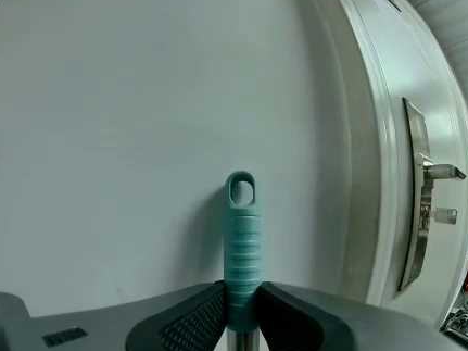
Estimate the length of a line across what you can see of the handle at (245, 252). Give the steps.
True span: about 2.2 cm
Edge pixels: (225, 252), (260, 252)
Apparent span = 260 - 225 = 35 px
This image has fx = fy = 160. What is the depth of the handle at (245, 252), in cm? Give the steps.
Depth = focal length * true span / apparent span = 160 * 2.2 / 35 = 10.1 cm
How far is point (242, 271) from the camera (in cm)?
9.8
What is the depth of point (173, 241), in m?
0.106
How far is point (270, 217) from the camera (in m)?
0.126
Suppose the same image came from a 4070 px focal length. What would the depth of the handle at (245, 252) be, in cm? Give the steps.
Depth = focal length * true span / apparent span = 4070 * 2.2 / 35 = 255.8 cm
